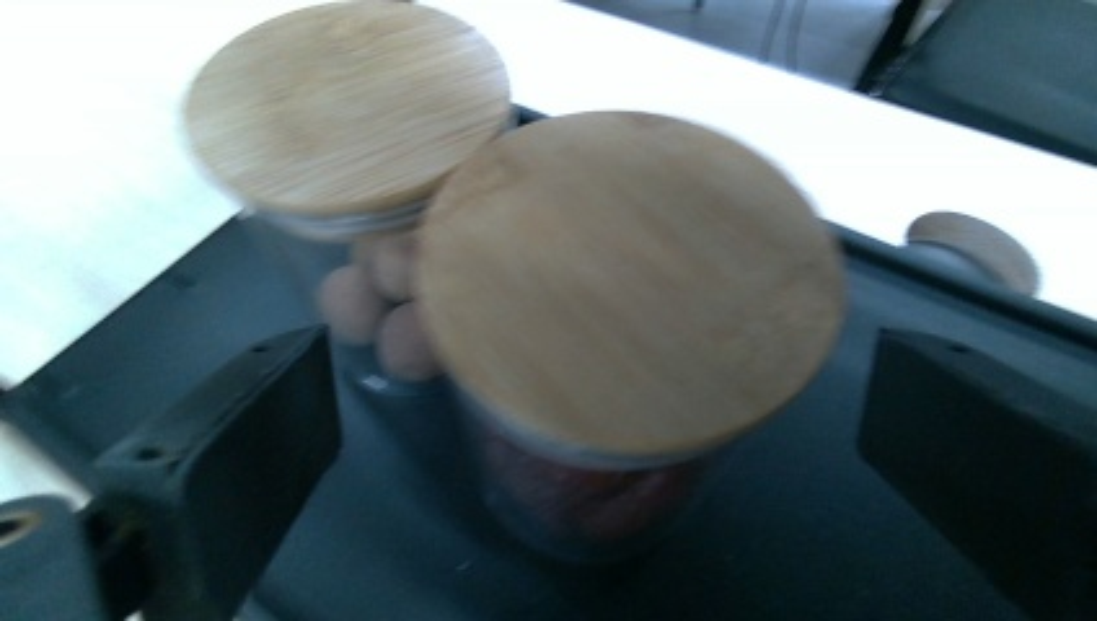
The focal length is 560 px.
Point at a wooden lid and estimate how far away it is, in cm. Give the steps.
Position in the image: (635, 288)
Opposite edges: (420, 285), (842, 285)
Span in pixels = 842 - 420 = 422 px
Physical span ≈ 6.4 cm
Depth = focal length * physical span / span in pixels = 560 * 6.4 / 422 = 8.5 cm
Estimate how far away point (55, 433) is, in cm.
16.0
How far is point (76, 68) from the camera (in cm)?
28.9
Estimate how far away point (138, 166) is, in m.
0.246
